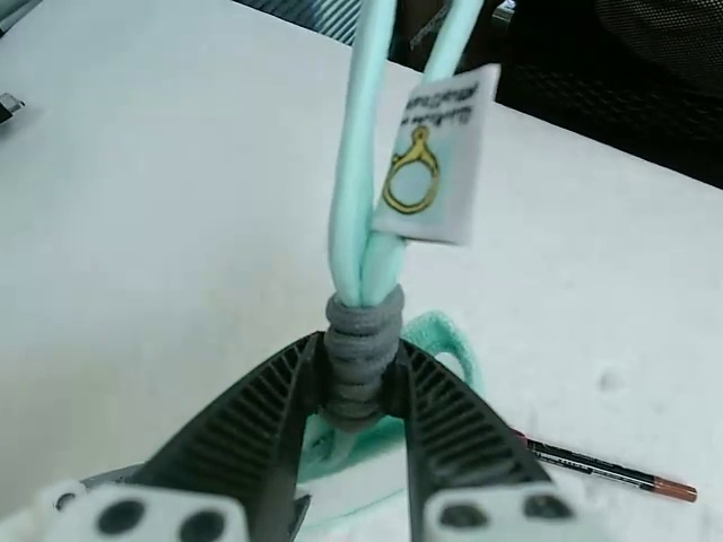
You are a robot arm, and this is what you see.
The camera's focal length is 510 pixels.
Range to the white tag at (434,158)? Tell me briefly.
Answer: It's 10.7 centimetres away.
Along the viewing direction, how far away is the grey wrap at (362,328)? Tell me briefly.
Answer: Estimated at 12.3 centimetres.
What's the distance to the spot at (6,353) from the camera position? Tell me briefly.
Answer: I'd estimate 36.2 centimetres.
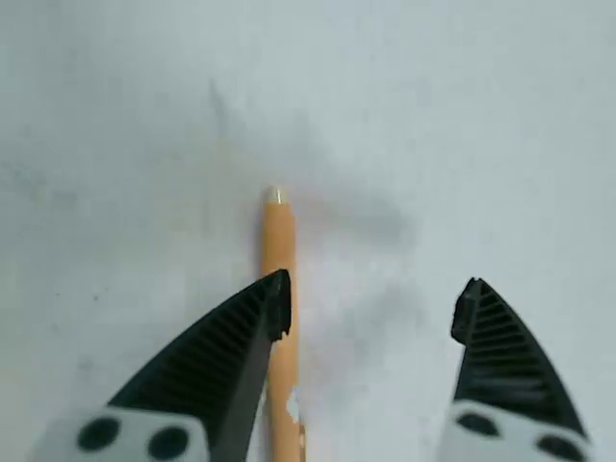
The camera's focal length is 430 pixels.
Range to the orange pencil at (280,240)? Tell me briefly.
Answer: It's 14.9 centimetres away.
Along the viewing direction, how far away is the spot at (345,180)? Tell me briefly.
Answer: Estimated at 14.9 centimetres.
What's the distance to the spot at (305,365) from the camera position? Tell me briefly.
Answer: I'd estimate 16.1 centimetres.
